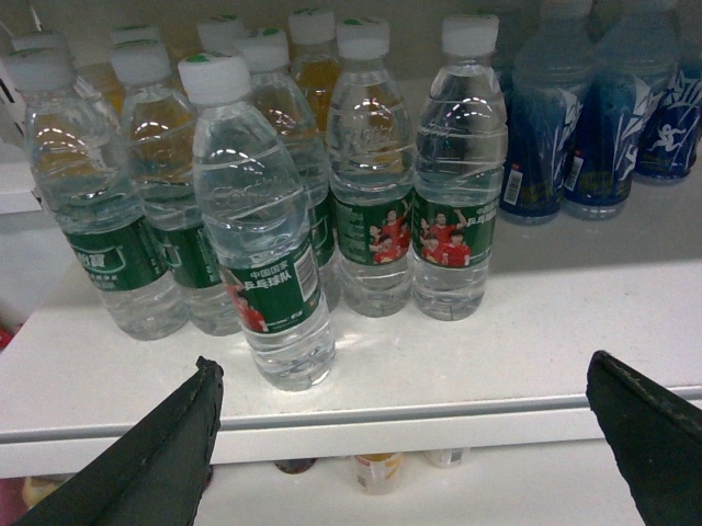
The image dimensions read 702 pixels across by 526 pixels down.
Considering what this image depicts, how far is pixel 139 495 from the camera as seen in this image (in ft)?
0.224

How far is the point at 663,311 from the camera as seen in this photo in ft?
1.197

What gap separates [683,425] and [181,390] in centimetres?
9.2

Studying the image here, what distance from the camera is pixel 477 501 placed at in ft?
1.747

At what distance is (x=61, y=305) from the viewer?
0.420m

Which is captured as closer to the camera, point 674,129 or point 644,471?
point 644,471

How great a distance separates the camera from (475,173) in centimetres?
28.5

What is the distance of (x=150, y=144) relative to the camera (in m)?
0.274

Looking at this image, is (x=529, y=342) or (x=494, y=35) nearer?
(x=494, y=35)

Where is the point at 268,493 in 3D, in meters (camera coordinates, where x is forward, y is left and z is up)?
(0.554, 0.113, -0.283)

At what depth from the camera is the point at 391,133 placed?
11.12 inches

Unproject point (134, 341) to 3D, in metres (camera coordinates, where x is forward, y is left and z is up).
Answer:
(0.378, 0.193, -0.061)

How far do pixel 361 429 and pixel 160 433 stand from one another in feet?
0.819

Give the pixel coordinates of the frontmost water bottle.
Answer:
[264, 230]

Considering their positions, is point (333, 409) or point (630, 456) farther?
point (333, 409)

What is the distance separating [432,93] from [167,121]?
167 mm

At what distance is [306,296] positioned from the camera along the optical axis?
275mm

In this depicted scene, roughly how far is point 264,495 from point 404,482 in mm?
177
